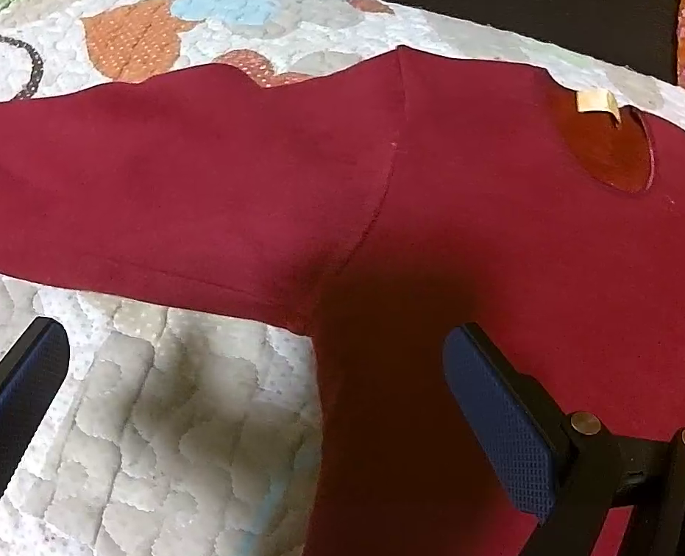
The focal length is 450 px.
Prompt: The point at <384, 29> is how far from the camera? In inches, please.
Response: The point at <384, 29> sits 11.7 in from the camera.

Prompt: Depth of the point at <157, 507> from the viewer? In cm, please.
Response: The point at <157, 507> lies at roughly 14.6 cm from the camera.

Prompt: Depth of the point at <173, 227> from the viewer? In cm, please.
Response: The range from the camera to the point at <173, 227> is 17.8 cm.

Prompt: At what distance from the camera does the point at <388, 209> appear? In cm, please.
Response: Measured from the camera, the point at <388, 209> is 19.8 cm away.

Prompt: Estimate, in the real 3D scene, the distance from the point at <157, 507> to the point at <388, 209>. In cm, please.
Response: The 3D distance between the point at <157, 507> and the point at <388, 209> comes to 15.5 cm.

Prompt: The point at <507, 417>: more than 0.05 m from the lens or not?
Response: yes

